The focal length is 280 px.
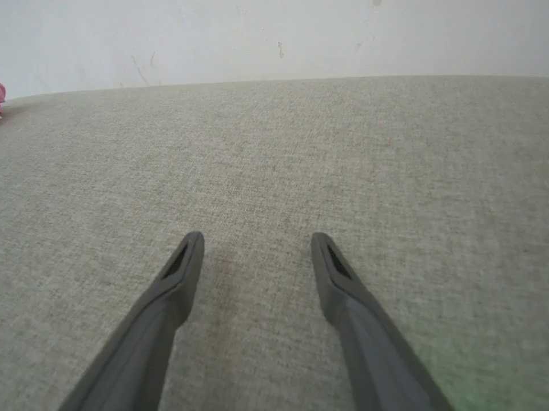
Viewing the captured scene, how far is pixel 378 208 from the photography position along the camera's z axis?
116 millimetres

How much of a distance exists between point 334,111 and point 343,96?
1.09 inches

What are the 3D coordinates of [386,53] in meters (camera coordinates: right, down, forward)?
(0.144, -0.196, 0.368)

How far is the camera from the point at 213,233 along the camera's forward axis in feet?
0.37

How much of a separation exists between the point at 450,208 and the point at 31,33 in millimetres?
731

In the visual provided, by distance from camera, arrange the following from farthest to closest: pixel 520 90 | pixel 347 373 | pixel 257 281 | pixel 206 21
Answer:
pixel 206 21
pixel 520 90
pixel 257 281
pixel 347 373

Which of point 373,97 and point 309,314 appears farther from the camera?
point 373,97

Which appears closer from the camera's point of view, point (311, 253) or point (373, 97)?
point (311, 253)

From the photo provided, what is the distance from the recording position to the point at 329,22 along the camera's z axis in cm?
35.8

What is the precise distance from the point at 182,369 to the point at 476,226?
11.1 centimetres

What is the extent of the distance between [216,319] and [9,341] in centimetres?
7.5

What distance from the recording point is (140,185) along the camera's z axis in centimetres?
14.4

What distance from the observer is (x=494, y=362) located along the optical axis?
0.07m

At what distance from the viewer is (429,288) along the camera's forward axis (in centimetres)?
9.0

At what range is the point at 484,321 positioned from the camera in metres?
0.08

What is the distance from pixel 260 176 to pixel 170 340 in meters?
0.09

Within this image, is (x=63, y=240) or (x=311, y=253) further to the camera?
(x=63, y=240)

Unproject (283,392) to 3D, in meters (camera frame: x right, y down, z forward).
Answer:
(0.002, 0.049, 0.073)

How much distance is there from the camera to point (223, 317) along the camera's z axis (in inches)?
3.50

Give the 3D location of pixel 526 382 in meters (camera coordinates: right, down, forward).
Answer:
(0.063, 0.044, 0.070)

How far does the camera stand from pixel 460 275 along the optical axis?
0.301ft

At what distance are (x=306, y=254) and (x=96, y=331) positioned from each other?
7.5cm

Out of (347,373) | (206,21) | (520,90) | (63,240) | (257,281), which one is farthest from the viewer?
(206,21)
